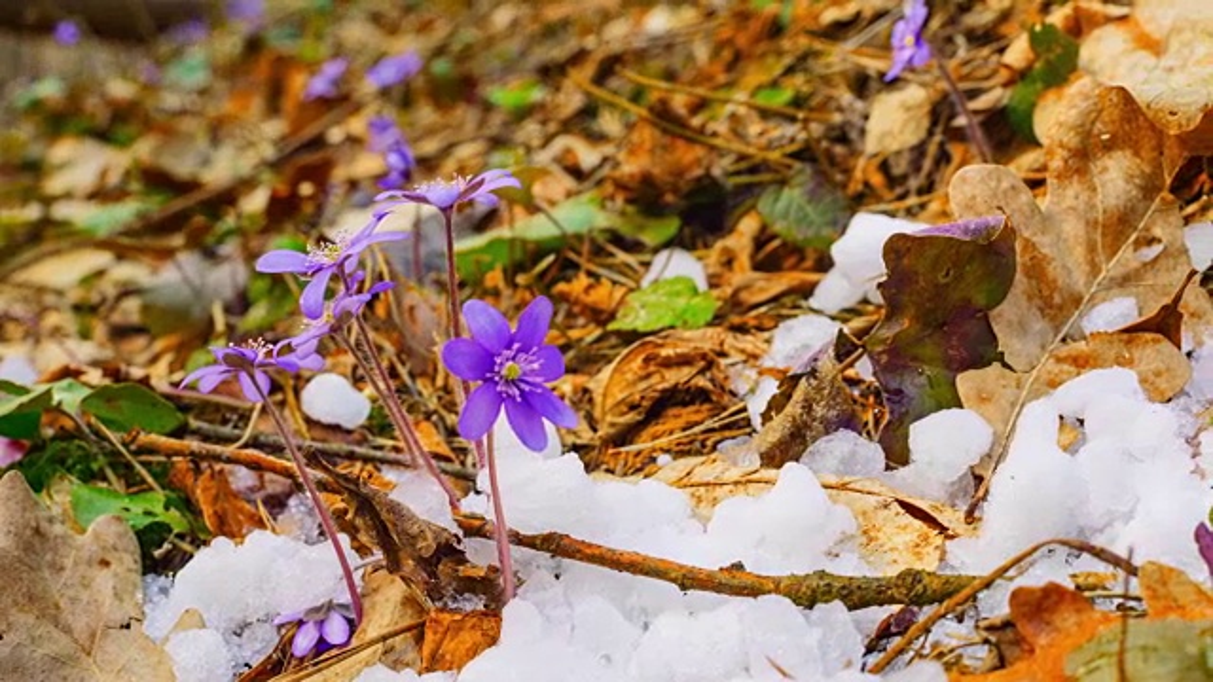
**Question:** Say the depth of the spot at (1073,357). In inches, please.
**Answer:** 13.9 in

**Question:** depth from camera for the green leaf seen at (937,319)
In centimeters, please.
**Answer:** 35.5 cm

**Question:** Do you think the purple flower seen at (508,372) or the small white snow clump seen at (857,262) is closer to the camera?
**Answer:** the purple flower

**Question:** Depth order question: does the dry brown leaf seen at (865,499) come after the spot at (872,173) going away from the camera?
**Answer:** no

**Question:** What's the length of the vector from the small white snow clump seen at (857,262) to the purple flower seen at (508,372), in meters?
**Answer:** 0.122 m

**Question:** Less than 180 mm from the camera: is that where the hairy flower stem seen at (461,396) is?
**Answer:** no

